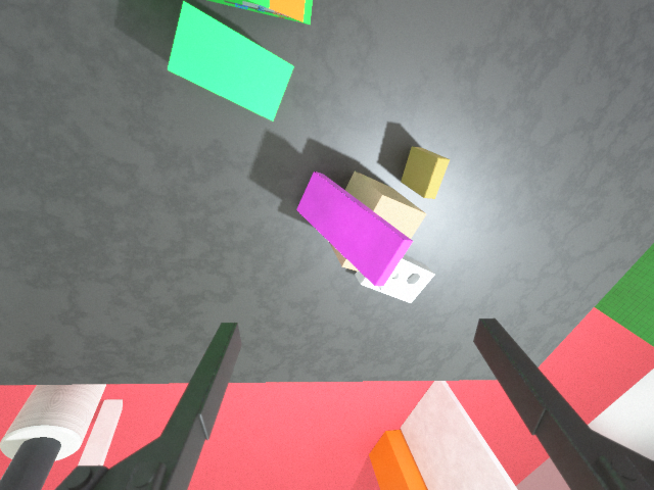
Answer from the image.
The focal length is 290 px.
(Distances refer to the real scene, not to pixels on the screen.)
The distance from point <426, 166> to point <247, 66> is 20 cm.
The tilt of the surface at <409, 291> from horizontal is 0 degrees.
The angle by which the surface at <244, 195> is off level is 0 degrees.
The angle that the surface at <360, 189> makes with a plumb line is 0 degrees.
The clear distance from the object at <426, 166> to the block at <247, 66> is 16 cm.
